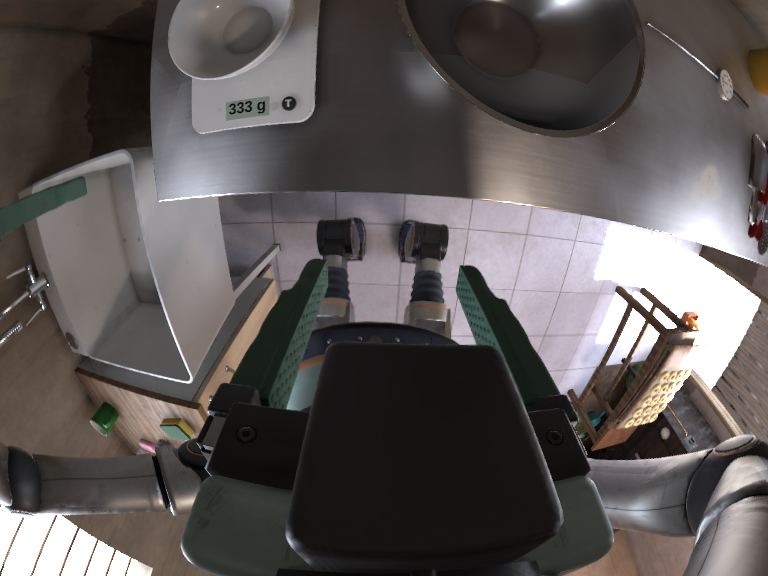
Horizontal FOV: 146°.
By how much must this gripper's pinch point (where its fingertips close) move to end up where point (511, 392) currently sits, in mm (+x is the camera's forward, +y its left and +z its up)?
(-128, -14, -23)

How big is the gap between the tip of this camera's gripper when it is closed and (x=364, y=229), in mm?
1168

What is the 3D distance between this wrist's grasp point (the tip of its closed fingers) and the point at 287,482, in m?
0.132

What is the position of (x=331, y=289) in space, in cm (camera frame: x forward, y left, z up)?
(78.2, 13.8, -0.4)

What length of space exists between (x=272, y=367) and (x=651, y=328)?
8.373 feet

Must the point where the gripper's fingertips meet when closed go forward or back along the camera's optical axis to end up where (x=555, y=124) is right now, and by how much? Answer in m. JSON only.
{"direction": "forward", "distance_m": 0.065}

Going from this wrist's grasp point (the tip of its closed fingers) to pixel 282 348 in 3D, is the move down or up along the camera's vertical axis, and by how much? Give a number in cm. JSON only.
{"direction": "down", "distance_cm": 2.7}

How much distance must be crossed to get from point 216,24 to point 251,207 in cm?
112.7

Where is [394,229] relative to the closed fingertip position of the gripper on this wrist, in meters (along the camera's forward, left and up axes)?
(1.154, -0.042, 0.253)

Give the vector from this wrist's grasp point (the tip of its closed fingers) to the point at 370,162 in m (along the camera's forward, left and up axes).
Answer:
(0.177, 0.022, 0.146)

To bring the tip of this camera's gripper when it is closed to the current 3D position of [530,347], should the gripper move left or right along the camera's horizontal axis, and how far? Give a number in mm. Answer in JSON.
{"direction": "right", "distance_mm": 49}

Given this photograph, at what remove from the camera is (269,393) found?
0.256 feet

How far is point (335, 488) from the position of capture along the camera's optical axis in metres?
0.027

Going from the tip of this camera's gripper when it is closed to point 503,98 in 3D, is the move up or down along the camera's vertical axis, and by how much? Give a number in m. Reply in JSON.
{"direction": "up", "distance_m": 0.207}

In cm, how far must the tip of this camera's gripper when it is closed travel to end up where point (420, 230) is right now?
70.8

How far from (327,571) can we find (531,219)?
1.483 meters

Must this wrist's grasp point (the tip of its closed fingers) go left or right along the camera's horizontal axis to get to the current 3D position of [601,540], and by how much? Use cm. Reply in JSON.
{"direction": "right", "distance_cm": 3.4}

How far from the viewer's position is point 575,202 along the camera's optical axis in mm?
360

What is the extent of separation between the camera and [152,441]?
0.749 meters

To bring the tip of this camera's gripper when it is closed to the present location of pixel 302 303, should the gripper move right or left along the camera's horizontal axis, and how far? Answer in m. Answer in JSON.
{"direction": "left", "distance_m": 0.039}
